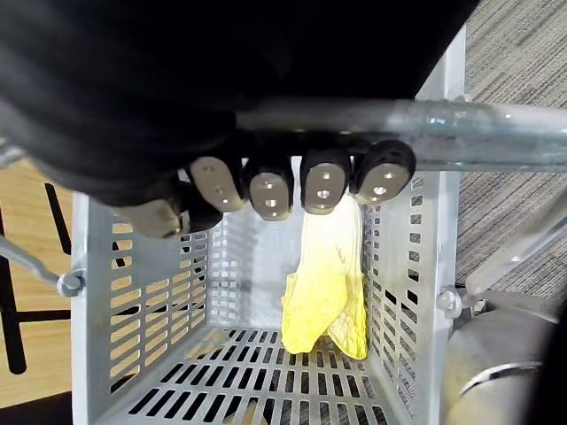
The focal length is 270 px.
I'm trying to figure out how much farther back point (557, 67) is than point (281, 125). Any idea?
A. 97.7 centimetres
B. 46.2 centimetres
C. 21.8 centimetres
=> B. 46.2 centimetres
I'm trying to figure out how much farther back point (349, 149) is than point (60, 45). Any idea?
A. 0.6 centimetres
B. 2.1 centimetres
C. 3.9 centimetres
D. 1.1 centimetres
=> C. 3.9 centimetres
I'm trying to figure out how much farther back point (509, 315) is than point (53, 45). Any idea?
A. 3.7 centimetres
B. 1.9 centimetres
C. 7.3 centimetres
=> C. 7.3 centimetres
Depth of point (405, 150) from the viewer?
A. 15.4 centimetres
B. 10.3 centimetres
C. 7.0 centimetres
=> C. 7.0 centimetres
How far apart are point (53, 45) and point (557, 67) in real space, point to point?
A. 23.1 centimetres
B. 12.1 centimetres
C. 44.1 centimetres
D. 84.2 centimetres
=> D. 84.2 centimetres
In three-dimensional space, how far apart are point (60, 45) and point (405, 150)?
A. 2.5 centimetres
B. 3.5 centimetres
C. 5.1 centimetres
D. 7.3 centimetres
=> D. 7.3 centimetres
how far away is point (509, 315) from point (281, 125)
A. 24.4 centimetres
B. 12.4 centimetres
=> B. 12.4 centimetres
